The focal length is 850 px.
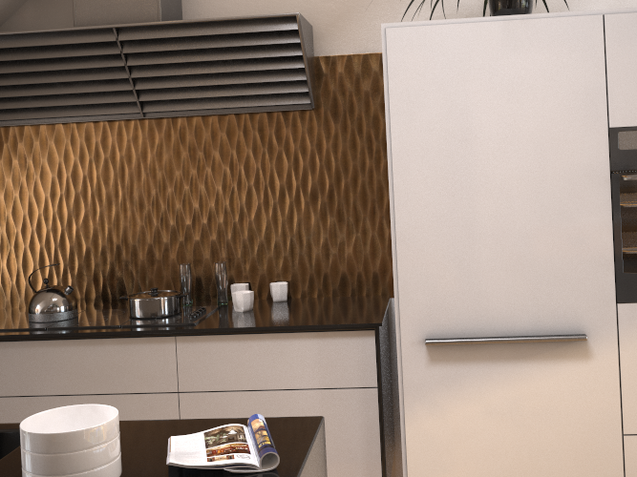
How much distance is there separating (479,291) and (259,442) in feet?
4.27

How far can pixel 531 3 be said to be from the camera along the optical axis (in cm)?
309

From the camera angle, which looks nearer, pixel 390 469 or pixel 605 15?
pixel 605 15

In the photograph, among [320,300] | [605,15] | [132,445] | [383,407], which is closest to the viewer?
[132,445]

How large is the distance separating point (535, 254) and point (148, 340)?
148 cm

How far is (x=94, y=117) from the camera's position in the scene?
3802 mm

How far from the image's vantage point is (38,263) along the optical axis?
13.0 ft

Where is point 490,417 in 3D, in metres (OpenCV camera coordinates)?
(0.59, 0.62, 2.95)

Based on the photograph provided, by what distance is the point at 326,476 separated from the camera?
2.09 m

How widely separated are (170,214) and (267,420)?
1.92 m

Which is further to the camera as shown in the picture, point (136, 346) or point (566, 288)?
point (136, 346)

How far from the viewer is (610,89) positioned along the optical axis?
279cm

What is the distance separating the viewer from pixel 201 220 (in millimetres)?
3833

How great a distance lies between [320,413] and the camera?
10.6 feet

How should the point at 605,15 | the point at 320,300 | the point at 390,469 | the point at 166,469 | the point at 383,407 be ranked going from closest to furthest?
the point at 166,469
the point at 605,15
the point at 383,407
the point at 390,469
the point at 320,300

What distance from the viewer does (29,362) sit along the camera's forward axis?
3361 mm

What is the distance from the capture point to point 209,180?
12.5 feet

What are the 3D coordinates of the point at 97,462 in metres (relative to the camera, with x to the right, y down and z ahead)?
(-0.41, 0.41, 1.63)

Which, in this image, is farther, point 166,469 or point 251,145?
point 251,145

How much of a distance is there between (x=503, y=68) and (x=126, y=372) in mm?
1807

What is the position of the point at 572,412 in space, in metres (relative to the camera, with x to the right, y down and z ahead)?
(0.87, 0.59, 2.91)

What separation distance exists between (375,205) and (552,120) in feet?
3.53

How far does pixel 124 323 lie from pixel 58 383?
12.9 inches
